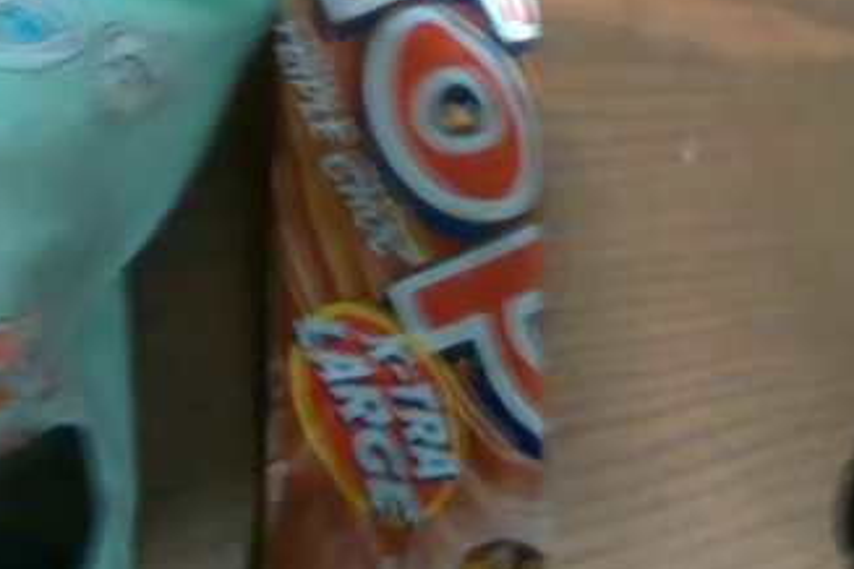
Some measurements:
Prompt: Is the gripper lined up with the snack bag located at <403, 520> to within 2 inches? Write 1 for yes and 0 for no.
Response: 1

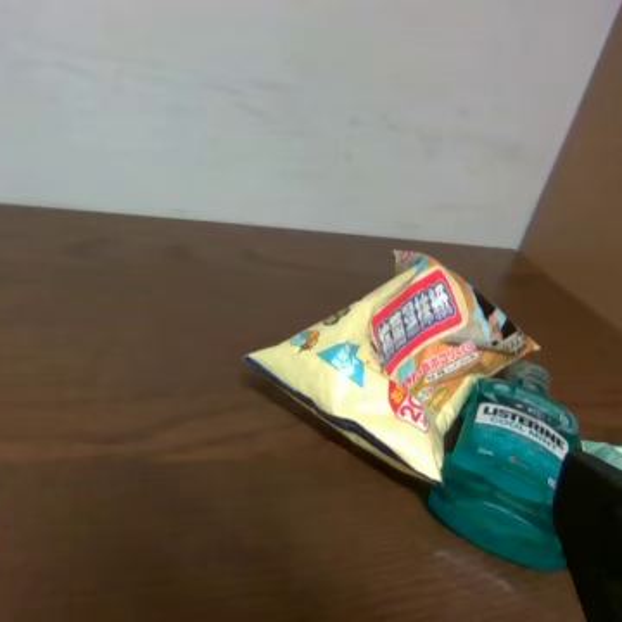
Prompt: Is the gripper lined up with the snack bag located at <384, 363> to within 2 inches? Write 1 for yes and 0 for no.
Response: 0

